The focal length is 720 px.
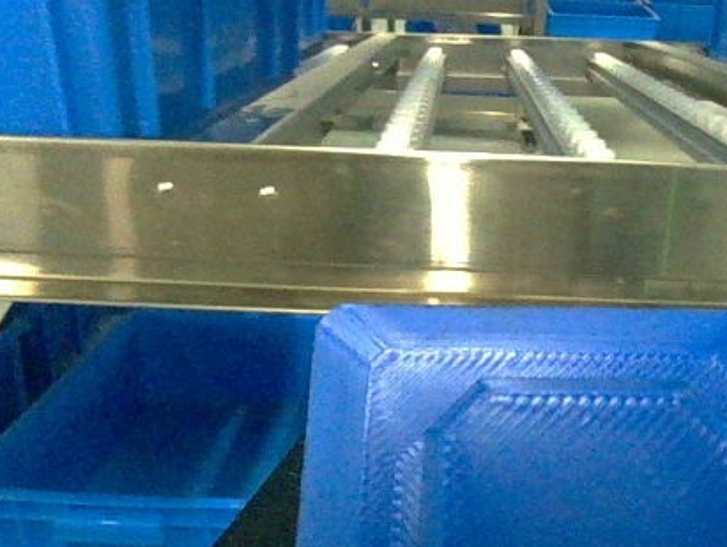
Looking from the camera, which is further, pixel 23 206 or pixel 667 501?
pixel 23 206

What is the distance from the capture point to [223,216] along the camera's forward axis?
1.331 feet

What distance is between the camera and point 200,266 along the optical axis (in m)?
0.423

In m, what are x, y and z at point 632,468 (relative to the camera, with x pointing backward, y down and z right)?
(-0.061, 0.017, 0.024)

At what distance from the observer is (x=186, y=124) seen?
1.614 ft

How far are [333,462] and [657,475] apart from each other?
0.094 ft

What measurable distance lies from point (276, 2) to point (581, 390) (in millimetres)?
736

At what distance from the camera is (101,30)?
395 mm

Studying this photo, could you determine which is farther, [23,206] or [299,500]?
[23,206]

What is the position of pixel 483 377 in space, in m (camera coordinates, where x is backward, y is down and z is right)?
(-0.064, 0.009, 0.011)

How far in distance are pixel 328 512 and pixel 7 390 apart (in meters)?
1.127

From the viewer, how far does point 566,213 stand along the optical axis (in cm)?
38.8

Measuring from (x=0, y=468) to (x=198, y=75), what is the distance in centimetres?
51.0

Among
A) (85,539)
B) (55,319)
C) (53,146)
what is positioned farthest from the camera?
(55,319)

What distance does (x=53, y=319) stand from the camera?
1.190 meters

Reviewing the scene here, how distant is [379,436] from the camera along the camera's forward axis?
0.063 metres

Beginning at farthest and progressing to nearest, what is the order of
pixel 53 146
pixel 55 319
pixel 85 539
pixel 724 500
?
pixel 55 319 > pixel 85 539 > pixel 53 146 > pixel 724 500

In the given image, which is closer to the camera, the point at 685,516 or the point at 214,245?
the point at 685,516

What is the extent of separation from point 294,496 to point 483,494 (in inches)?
0.76

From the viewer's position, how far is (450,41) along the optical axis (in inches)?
49.15

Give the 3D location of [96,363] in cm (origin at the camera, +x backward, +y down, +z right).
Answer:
(-99.2, 11.9, -34.6)

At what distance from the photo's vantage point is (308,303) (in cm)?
43.1
